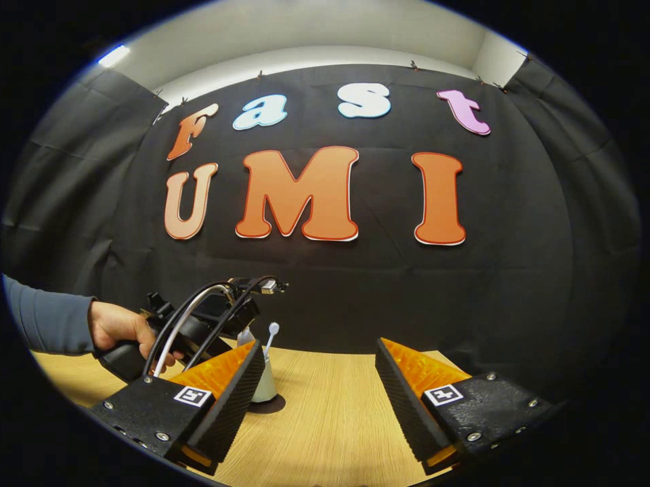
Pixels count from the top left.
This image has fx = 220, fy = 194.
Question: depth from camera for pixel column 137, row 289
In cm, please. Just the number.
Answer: 66.7

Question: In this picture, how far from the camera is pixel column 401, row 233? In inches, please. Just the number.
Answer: 20.8

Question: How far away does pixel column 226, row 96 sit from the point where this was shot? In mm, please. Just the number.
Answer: 697

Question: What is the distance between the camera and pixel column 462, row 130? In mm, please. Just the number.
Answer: 497

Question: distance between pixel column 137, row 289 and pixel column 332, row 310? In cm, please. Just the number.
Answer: 85.9

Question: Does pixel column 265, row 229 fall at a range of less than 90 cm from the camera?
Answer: yes

